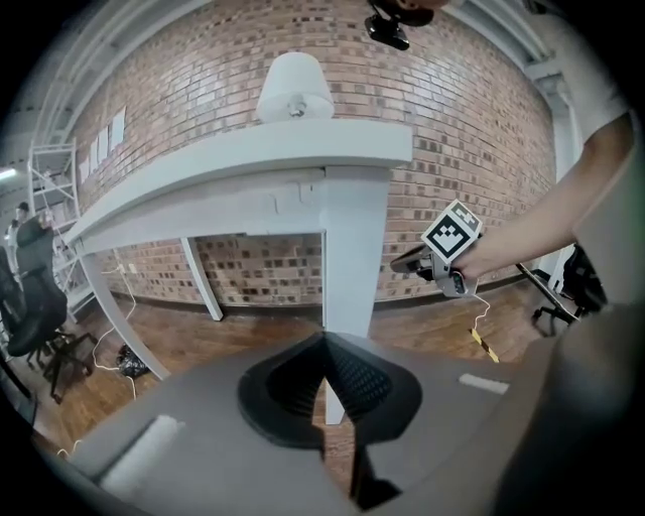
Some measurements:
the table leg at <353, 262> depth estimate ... 131 mm
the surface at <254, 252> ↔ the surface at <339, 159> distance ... 765 mm
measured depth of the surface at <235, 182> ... 99 mm
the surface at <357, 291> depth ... 144 mm
